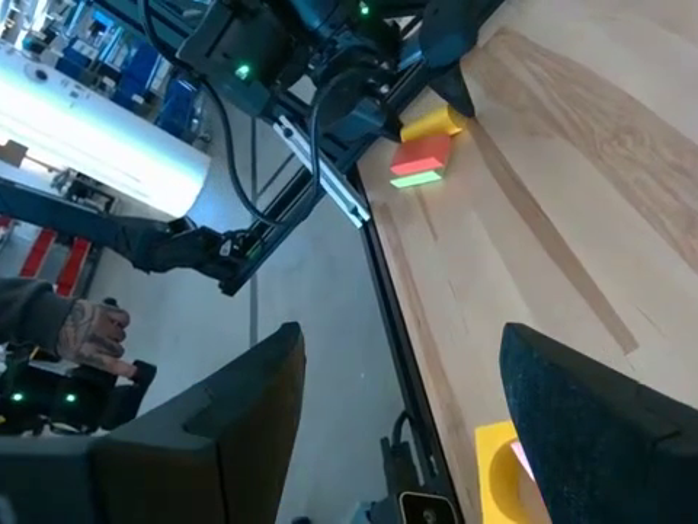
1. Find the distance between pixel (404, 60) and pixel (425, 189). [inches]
4.7 in
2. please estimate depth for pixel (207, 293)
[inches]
122.0 in
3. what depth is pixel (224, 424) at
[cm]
6.2 cm
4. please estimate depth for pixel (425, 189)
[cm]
45.3 cm
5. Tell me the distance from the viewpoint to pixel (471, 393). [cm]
31.9 cm
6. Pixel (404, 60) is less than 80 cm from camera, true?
yes
